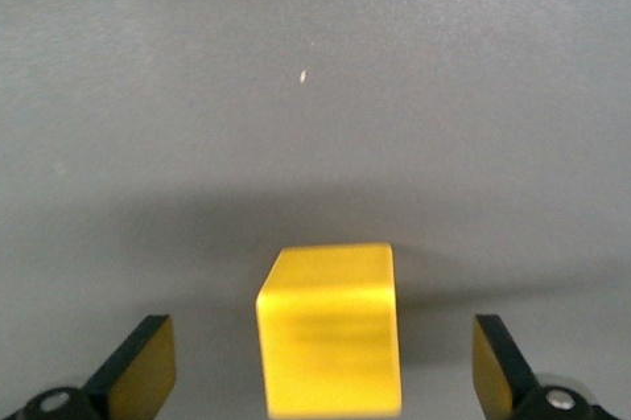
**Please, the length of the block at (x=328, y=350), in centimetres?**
About 6.9 centimetres.

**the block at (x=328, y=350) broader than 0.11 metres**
Nope.

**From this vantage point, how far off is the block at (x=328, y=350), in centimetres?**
About 17.9 centimetres.

